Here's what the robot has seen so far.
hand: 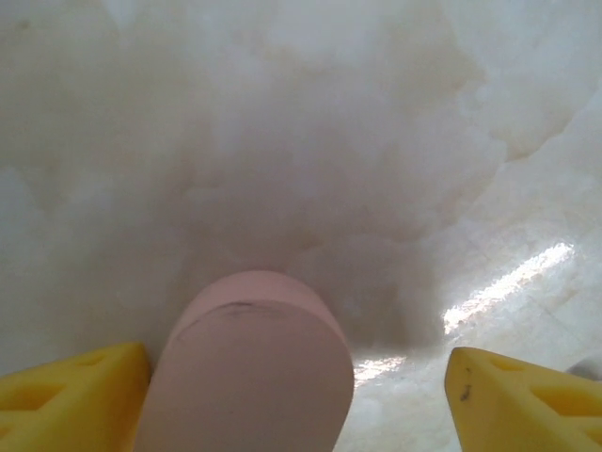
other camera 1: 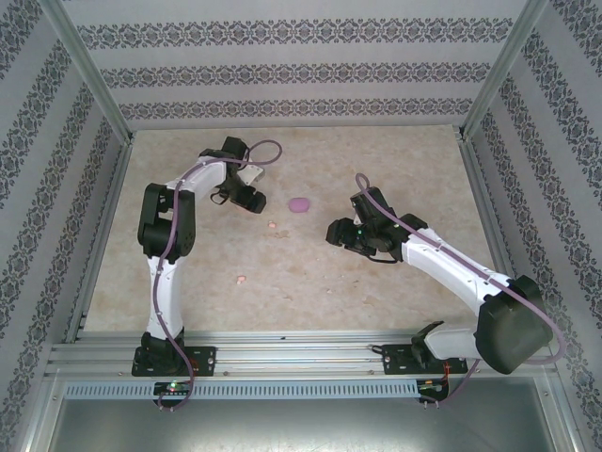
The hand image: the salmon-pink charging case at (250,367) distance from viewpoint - 2.8 inches.
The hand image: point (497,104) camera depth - 3.6 inches.
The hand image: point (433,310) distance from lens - 4.0 inches.
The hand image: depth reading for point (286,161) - 3.5 inches.
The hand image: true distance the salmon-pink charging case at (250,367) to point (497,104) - 3.3 inches.
